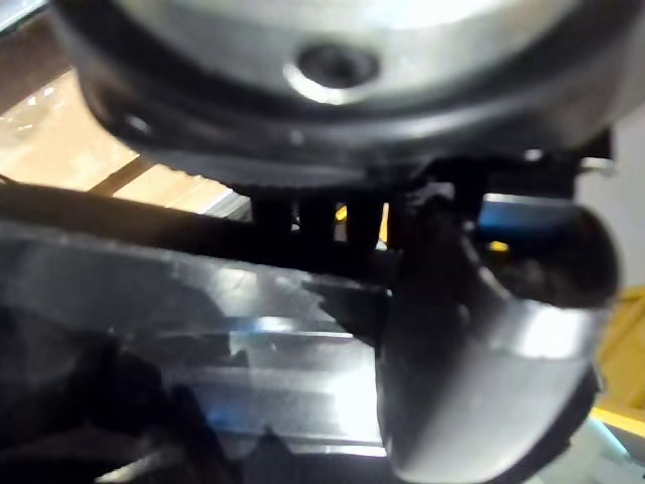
> Between the spot at (x=144, y=321) and the spot at (x=453, y=421), which is further from where the shot was taken? Reply in plain English.
Of the spot at (x=453, y=421) and the spot at (x=144, y=321), the camera is farther from the spot at (x=144, y=321).
> Give the depth of the glossy shell @ (x=202, y=333) relative to the camera. [millimeters] Reply in plain English.
Measured from the camera, the glossy shell @ (x=202, y=333) is 89 mm away.
> What's the z-distance of the spot at (x=140, y=311) from the camera (millimeters)? Reply in plain English.
The distance between the lens and the spot at (x=140, y=311) is 86 mm.
